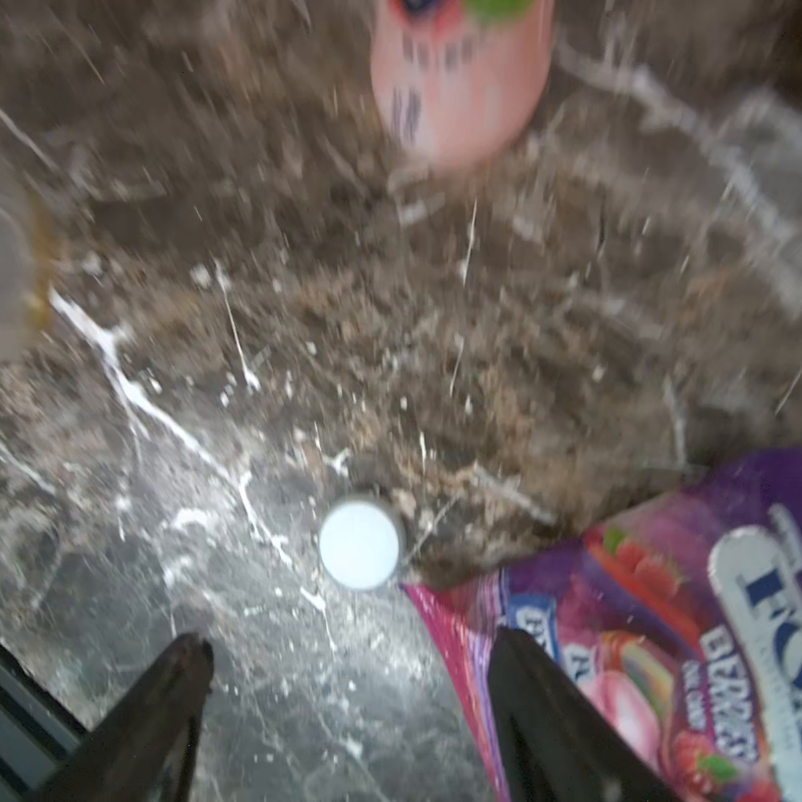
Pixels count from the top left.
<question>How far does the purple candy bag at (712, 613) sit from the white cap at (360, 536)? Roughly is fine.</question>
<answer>5 in</answer>
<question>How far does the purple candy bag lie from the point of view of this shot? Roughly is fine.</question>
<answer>6 in</answer>
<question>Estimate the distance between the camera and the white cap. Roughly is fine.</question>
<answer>8 in</answer>
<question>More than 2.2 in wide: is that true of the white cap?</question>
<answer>no</answer>
